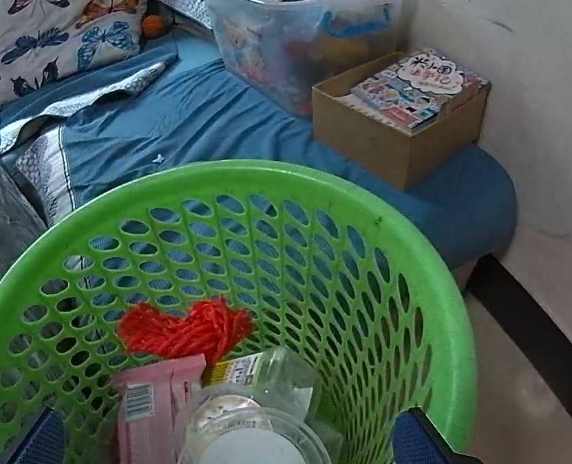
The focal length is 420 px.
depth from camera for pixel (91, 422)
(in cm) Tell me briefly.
Depth: 26.8 centimetres.
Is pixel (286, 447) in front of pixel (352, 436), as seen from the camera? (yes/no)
yes
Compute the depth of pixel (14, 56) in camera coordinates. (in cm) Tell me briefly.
115.3 centimetres or so.
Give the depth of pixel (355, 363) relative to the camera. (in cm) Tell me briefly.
Estimated at 31.8 centimetres.
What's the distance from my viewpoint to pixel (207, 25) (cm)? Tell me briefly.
Around 107.9 centimetres.
